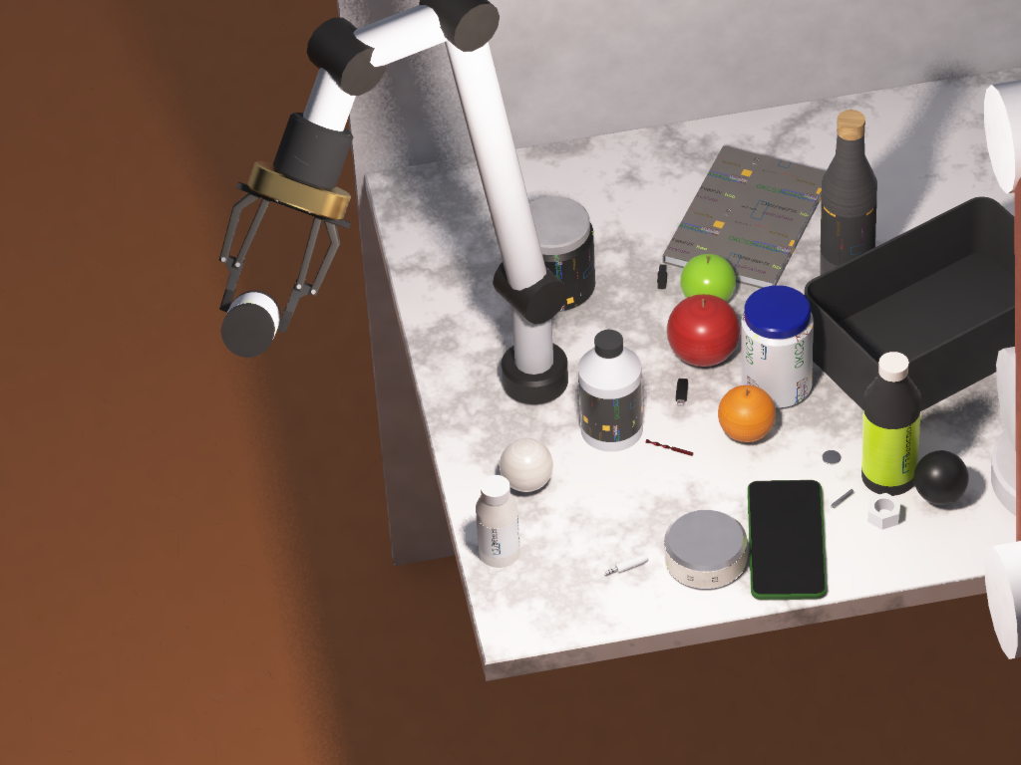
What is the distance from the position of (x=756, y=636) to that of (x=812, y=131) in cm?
70.7

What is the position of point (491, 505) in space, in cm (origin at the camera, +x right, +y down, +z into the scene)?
(-2.0, 12.5, 396.1)

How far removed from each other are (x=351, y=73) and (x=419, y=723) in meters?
1.22

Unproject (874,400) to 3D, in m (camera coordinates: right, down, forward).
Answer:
(0.373, 0.019, 3.982)

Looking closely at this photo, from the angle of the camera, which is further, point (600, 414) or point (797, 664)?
point (797, 664)

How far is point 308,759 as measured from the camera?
15.488 feet

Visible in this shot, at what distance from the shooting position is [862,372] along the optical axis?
13.488 ft

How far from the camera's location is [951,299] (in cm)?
425.7

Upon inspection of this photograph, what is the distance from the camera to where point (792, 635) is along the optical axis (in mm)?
4824

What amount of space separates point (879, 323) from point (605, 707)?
0.75m

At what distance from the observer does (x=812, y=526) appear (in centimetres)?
402.8

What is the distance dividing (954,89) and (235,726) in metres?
1.17

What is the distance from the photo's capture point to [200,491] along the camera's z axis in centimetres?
503.5

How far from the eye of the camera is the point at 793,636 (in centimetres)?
482.3

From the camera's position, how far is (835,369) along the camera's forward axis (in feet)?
13.67

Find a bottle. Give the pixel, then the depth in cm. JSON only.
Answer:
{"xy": [610, 394], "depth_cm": 406.2}

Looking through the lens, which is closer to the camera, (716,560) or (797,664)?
(716,560)

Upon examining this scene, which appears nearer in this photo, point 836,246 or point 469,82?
point 469,82
